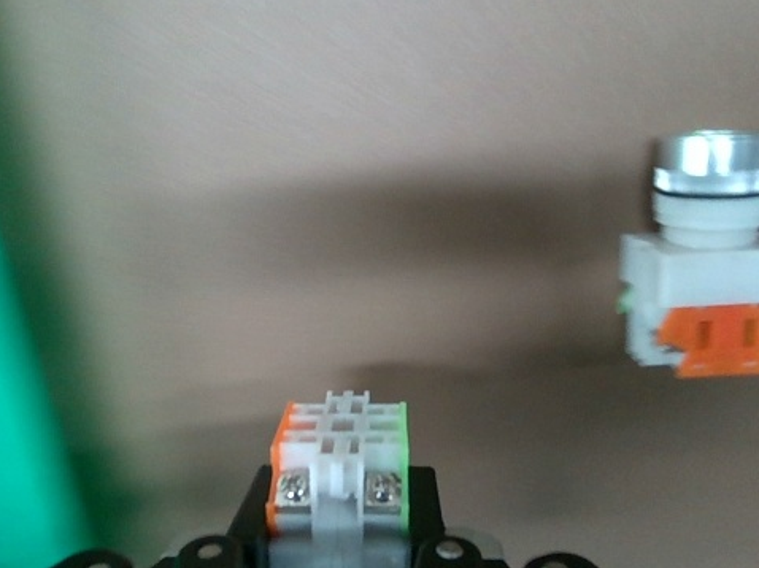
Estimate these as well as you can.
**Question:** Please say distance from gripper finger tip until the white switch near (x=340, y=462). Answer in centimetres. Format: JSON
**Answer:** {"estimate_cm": 4.8}

